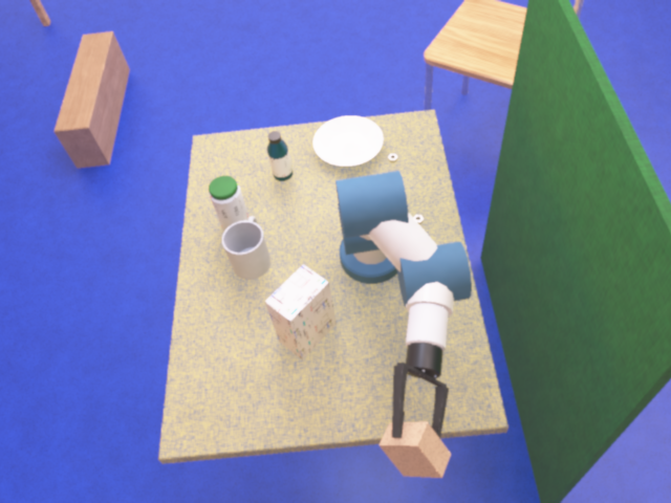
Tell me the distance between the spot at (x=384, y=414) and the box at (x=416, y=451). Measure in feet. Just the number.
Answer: 0.6
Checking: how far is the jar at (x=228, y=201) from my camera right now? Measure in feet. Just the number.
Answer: 4.3
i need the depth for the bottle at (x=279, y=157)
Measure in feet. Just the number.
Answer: 4.6
